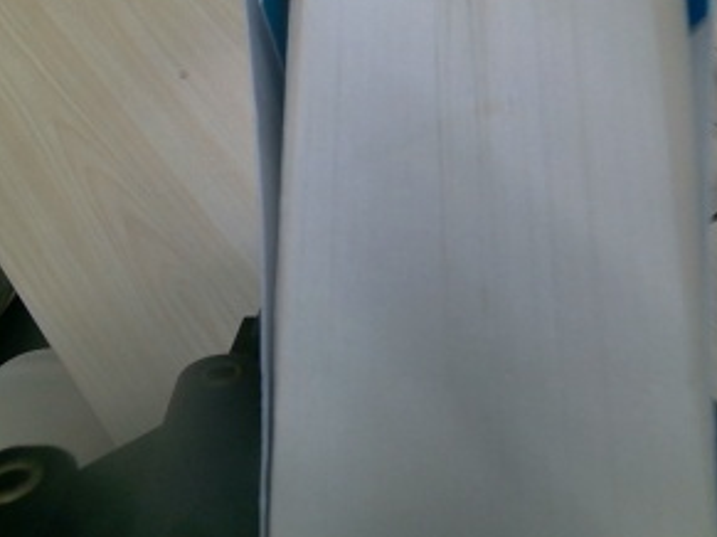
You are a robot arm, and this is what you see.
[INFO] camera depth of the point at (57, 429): 0.364 meters
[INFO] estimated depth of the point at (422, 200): 0.067 meters
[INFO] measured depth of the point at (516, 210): 0.066 meters
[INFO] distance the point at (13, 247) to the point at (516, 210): 0.322 meters
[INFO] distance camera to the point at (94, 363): 0.284 meters
